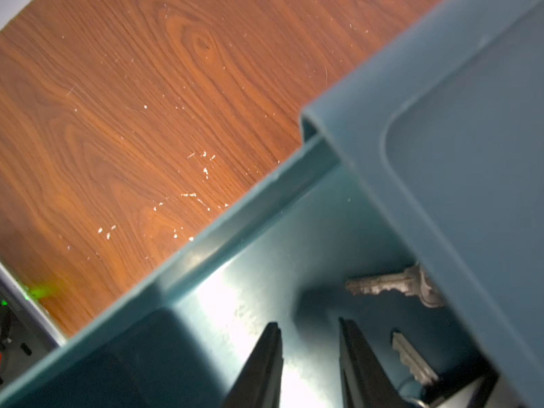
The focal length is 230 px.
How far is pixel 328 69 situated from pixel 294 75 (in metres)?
0.045

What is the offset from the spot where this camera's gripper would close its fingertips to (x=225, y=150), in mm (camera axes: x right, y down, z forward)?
(-71, -113, 197)

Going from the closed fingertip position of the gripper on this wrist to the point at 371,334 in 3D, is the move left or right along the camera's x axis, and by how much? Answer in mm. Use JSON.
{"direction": "right", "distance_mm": 26}

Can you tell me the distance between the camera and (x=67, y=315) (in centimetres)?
28.4

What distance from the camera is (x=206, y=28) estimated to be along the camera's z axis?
31.1 cm

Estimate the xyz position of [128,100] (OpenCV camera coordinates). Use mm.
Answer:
(-177, -121, 309)

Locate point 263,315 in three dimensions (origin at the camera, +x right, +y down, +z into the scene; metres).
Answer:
(-0.003, 0.046, 0.102)

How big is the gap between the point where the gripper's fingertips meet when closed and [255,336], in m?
0.025

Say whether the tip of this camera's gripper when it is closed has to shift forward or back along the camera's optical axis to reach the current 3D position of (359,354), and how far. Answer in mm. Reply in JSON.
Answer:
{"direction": "back", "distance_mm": 22}

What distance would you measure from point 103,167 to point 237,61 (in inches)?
8.08

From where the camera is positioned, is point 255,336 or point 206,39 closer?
point 255,336

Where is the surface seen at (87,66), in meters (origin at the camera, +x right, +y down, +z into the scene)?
(-0.232, -0.163, 0.320)

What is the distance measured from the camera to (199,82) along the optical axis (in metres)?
0.304

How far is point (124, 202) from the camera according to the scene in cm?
29.4

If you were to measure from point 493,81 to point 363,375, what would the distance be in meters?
0.080

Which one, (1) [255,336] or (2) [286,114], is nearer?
(1) [255,336]

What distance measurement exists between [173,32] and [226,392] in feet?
1.217

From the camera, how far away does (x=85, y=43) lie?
32.4 cm

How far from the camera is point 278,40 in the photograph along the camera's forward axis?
30.1 centimetres

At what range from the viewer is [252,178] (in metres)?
0.282

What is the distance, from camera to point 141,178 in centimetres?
29.5

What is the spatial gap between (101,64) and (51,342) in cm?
31.1

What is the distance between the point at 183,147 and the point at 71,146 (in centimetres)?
13.5

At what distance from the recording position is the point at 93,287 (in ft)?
0.935

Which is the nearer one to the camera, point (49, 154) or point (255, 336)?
point (255, 336)
